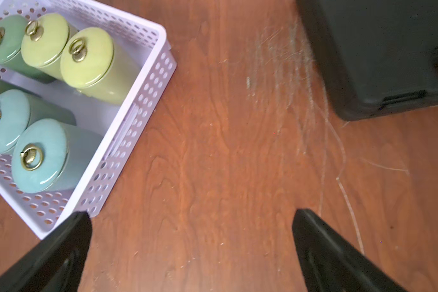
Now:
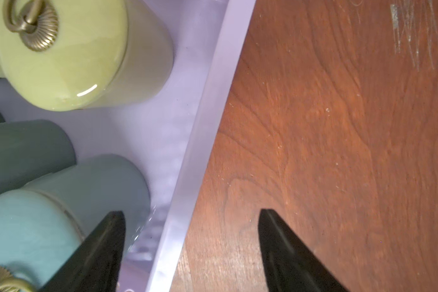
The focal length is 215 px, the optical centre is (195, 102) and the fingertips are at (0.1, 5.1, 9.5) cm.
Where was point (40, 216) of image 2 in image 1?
[54, 128]
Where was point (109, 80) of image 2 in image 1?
[99, 77]
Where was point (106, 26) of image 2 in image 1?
[103, 58]
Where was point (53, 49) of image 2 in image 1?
[82, 63]
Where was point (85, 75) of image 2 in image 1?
[90, 75]
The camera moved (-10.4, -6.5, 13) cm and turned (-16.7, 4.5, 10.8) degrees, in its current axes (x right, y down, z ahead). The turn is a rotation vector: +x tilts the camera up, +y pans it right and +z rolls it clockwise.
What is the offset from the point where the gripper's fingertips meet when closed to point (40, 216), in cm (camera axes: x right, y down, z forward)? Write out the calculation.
Match in image 1: (54, 128)
Lens distortion: small
Corrected for the turn = (54, 128) rotated by (16.7, -4.5, -10.8) degrees = (32, 94)
Shift in y = 94 - 216 = -122 px
Pixels from centre = 94 - 102 = -8 px
Depth = (focal length · move down - pixels from centre · move ahead) / shift = (215 · (-6.5) - (-8) · 13) / (-122) = (-1397.5 - (-104)) / (-122) = -1293.5 / (-122) = 10.6 cm
Right of the camera ≈ -7.6 cm
Down from the camera ≈ 5.3 cm
From the fingertips = (right, down, depth) - fingertips = (-7.6, 5.3, 10.6) - (0.1, 5.1, 9.5) = (-7.7, 0.2, 1.1) cm
Between the fingers? no
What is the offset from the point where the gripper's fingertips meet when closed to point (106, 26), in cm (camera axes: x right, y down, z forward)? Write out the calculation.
Match in image 1: (103, 58)
Lens distortion: small, but non-square pixels can throw off triangulation
Estimated depth ≈ 9.8 cm
Right of the camera ≈ -4.0 cm
Down from the camera ≈ -3.2 cm
From the fingertips = (right, down, depth) - fingertips = (-4.0, -3.2, 9.8) - (0.1, 5.1, 9.5) = (-4.1, -8.3, 0.3) cm
Between the fingers? no
